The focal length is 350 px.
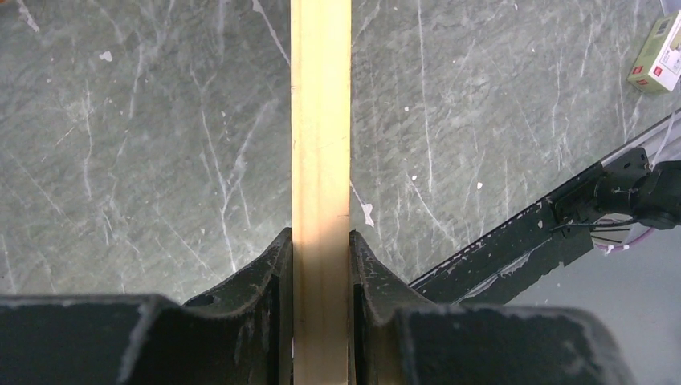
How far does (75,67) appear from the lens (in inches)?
14.72

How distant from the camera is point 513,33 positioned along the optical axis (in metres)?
0.501

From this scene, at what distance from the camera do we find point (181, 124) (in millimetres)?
406

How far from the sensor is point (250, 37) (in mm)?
415

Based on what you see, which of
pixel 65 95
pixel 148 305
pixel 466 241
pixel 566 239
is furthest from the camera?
pixel 566 239

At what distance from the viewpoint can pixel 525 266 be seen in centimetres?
54.4

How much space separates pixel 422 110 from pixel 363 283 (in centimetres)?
43.0

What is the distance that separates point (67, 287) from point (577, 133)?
73.8 cm

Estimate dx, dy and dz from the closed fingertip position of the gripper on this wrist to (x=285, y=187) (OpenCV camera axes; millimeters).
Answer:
(-63, -27, 294)

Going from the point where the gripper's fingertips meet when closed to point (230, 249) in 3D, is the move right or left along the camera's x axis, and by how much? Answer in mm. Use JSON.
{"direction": "left", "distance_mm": 130}

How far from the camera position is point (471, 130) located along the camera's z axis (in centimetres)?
50.1

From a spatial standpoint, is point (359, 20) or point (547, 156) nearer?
point (359, 20)

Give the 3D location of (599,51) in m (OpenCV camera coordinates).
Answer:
(0.412, -0.227, 0.543)

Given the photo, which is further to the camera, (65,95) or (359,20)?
(359,20)

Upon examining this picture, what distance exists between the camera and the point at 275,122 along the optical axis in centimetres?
43.3

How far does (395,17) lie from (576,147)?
1.176 feet

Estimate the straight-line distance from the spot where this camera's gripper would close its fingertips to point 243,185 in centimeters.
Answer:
30.5

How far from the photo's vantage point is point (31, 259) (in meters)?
0.383

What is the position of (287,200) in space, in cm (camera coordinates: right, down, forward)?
(-6.6, 0.8, 44.6)

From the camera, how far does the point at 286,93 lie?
0.432 meters

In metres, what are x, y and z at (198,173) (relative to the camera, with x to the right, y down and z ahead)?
(-0.170, -0.025, 0.417)

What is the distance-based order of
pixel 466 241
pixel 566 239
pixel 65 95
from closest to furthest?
pixel 65 95 < pixel 466 241 < pixel 566 239

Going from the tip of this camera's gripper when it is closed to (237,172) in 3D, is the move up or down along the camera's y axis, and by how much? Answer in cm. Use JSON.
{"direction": "up", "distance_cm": 4.5}

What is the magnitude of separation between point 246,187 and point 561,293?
0.535 m

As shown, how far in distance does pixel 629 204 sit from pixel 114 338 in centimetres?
64.7

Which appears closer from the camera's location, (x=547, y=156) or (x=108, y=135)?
(x=108, y=135)

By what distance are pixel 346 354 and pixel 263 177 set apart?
337 mm
